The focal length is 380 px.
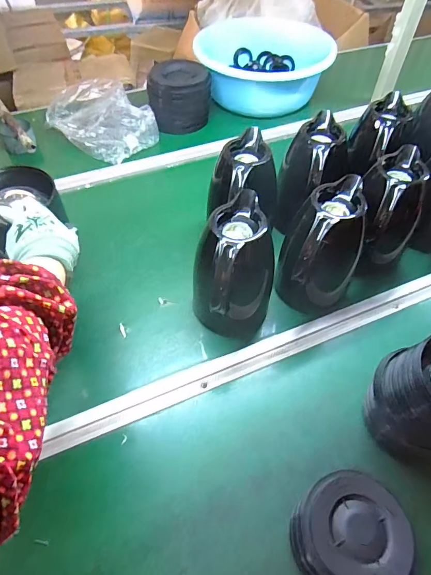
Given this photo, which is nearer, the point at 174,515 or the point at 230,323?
the point at 174,515

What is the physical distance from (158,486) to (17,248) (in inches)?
13.74

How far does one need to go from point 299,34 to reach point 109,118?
72.6 centimetres

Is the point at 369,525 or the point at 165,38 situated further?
the point at 165,38

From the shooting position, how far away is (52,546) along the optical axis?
0.453m

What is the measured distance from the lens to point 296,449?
0.531 metres

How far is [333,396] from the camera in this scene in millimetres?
574

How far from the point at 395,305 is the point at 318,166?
0.277m

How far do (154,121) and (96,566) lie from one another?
34.36 inches

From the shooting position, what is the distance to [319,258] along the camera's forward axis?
1.938 ft

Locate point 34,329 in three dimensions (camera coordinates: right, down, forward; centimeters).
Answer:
(-16.9, 3.9, 35.8)

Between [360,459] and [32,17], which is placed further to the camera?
[32,17]

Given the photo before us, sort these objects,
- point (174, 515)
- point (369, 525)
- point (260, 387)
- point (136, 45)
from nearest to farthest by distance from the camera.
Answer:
point (369, 525) → point (174, 515) → point (260, 387) → point (136, 45)

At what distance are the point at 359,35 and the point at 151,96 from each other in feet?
3.719

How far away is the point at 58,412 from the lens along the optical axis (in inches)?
22.60

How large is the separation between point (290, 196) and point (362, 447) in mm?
435

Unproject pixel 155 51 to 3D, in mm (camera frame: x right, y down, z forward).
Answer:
(-362, -1416, 2303)

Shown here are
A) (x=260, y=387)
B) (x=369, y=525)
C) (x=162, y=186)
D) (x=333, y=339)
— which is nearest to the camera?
(x=369, y=525)

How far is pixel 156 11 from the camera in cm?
231.0

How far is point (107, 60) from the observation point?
1.520m

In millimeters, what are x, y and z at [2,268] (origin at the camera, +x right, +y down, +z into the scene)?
(-205, -18, 368)

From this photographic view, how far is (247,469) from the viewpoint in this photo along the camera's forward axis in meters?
0.510

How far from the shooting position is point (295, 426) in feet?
1.810
